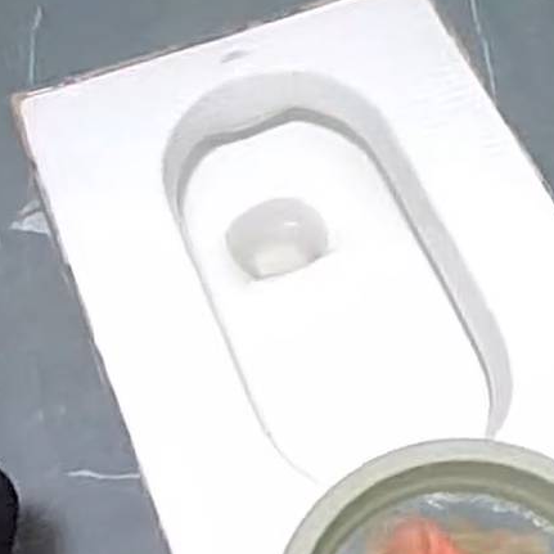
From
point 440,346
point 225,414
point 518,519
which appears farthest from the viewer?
point 440,346

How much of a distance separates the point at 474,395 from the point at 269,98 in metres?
0.354

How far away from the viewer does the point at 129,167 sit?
0.968 m

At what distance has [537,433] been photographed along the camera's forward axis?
2.763ft

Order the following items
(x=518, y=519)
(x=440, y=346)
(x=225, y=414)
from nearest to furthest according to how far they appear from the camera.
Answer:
(x=518, y=519)
(x=225, y=414)
(x=440, y=346)

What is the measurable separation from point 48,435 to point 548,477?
0.404 metres

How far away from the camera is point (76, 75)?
1.006 meters

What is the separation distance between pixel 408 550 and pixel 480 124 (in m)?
0.661

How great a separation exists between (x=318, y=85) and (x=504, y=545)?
0.483 metres

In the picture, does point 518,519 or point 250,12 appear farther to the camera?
point 250,12

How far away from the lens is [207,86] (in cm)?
100.4

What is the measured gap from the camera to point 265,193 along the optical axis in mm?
1159

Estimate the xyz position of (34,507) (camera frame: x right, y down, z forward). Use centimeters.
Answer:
(-19.2, 18.2, 80.3)

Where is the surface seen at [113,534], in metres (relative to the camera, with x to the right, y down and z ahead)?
(-0.131, 0.207, 0.816)

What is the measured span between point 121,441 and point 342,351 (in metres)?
0.265

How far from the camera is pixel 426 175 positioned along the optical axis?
0.964m

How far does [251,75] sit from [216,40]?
55mm

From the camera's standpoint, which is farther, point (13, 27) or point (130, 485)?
point (13, 27)

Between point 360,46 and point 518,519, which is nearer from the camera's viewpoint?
point 518,519

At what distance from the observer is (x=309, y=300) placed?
42.27 inches

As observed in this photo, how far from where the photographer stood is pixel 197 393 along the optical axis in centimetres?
86.3

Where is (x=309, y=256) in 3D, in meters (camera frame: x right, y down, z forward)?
(0.035, -0.022, 1.112)

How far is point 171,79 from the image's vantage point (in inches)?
39.62
